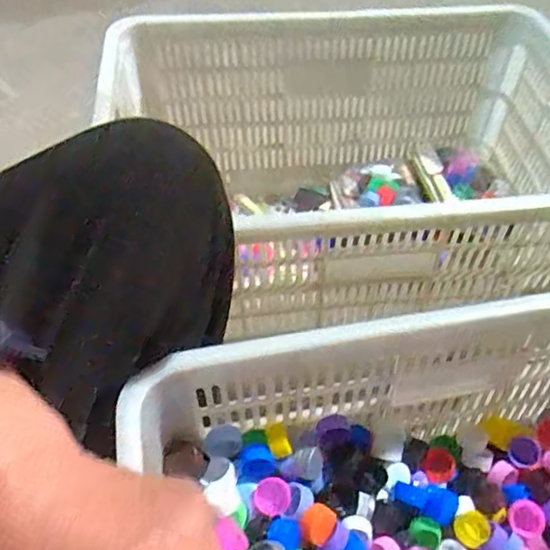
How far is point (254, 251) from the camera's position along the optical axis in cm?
60.5

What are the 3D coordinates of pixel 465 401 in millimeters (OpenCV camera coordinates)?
(199, 131, 598)

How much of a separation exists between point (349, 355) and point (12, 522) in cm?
32.3

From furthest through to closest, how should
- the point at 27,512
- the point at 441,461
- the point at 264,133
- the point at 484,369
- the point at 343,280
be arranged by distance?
the point at 264,133
the point at 343,280
the point at 441,461
the point at 484,369
the point at 27,512

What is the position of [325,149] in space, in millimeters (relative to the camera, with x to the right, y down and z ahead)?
(84, -207, 977)

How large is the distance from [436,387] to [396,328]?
0.332 feet

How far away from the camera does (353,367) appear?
0.507m

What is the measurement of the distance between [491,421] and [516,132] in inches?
18.82

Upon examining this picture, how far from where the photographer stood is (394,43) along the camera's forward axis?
0.864 meters

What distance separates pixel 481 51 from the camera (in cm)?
86.6

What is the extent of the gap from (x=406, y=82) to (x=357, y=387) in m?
0.570

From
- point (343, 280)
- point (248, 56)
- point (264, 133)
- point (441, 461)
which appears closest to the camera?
point (441, 461)

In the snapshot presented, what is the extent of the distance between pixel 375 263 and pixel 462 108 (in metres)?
0.409

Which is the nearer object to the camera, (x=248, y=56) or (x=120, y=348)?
(x=120, y=348)

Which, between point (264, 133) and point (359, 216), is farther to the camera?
point (264, 133)

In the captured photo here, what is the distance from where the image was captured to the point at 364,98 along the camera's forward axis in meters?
0.906

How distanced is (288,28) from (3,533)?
0.758 meters

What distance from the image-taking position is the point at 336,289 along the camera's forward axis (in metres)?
0.691

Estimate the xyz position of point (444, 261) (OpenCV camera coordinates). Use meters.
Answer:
(0.189, -0.015, 0.647)

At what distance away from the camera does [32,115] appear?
48.41 inches

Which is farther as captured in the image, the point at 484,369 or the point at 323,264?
the point at 323,264

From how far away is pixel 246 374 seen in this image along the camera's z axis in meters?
0.488

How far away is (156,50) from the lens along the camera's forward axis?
839mm
